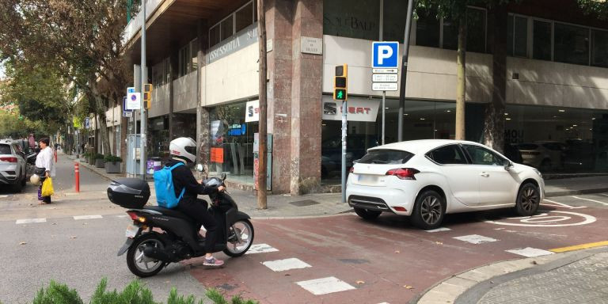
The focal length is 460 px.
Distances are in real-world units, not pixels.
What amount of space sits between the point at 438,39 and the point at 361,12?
3.10 m

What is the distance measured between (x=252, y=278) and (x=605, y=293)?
3.86m

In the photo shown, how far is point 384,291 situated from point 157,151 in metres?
24.6

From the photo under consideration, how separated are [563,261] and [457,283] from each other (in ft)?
6.22

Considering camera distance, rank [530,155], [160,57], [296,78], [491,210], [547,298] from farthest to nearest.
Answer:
[160,57]
[530,155]
[296,78]
[491,210]
[547,298]

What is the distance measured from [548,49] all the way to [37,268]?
18.5 m

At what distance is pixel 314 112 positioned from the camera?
1327cm

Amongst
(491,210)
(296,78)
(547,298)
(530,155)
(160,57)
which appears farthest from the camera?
(160,57)

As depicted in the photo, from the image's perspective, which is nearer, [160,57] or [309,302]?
[309,302]

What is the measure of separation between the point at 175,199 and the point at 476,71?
537 inches

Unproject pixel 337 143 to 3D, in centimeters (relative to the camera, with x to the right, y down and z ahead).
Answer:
(105, -26, 1414)

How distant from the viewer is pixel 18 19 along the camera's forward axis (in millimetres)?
18422

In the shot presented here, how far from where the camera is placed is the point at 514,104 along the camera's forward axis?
1719 cm

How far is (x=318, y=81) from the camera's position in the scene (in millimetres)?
13250

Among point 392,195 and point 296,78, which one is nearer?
point 392,195

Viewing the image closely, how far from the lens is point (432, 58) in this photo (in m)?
15.0

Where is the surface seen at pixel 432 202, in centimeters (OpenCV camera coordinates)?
(239, 93, 845)

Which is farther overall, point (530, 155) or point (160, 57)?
point (160, 57)

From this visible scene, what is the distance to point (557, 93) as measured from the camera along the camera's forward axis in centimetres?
1791

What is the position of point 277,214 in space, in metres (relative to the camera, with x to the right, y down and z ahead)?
(-0.60, 1.43, 10.32)

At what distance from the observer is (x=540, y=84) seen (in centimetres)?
1750

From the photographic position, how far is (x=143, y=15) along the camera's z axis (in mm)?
17109

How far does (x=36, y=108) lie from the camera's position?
52.1 m
